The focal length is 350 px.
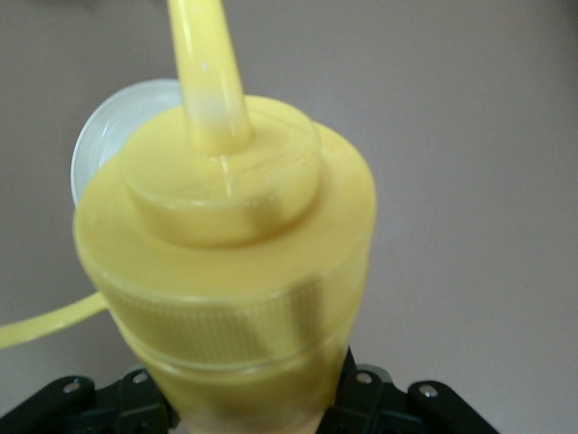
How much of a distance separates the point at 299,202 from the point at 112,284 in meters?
0.04

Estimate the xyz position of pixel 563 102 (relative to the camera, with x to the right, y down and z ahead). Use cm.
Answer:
(29.1, -12.4, 37.0)

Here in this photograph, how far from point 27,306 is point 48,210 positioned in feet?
0.38

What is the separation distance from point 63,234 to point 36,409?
34.6 cm

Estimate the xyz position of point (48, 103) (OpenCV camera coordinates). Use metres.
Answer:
(-0.262, -0.124, 0.373)

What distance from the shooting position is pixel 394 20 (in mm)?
363

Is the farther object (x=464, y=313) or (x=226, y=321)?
(x=464, y=313)

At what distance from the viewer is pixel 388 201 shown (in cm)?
38.2

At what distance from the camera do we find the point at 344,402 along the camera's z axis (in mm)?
100

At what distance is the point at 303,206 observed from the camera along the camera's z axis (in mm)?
86

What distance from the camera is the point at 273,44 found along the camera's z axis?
36.7cm

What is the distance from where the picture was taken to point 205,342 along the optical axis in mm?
71

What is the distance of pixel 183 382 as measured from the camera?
0.07m

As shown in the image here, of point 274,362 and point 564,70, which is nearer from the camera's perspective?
point 274,362

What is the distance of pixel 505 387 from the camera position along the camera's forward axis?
0.40 metres

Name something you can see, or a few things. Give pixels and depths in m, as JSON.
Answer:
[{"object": "yellow squeeze bottle", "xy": [227, 262], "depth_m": 0.073}]

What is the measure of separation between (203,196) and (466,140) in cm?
37.5
